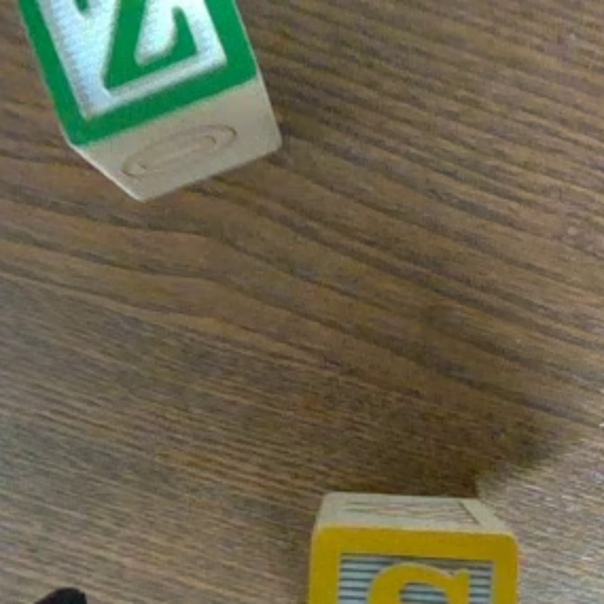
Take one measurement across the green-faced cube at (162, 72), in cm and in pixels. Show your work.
Actual size ≈ 2.8 cm
Opposite edges: (57, 109), (249, 42)
Apparent size = √((249 - 57)² + (109 - 42)²) = 203 px
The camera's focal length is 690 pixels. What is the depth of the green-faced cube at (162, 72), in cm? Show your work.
Distance from the camera = focal length · actual size / apparent size = 690 · 2.8 / 203 = 9.5 cm
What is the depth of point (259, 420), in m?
0.128
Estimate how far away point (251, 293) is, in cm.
12.9
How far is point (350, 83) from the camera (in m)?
0.129
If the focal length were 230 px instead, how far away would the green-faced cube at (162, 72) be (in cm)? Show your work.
Distance from the camera = focal length · actual size / apparent size = 230 · 2.8 / 203 = 3.2 cm
